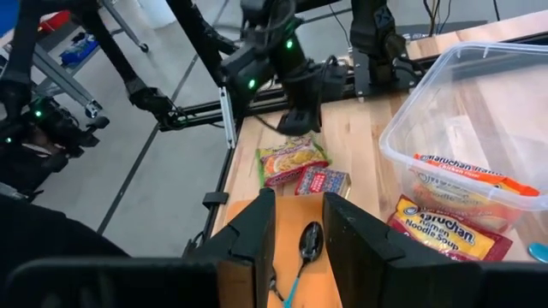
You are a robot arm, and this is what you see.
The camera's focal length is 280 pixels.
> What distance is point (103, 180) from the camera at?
Close to 230.1 cm.
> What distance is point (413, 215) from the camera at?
Close to 39.5 cm.
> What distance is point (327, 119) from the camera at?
Close to 64.6 cm.
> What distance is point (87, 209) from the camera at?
Close to 212.9 cm.
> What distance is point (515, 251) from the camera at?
Close to 37.0 cm.
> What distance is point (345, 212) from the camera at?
Close to 8.4 cm.
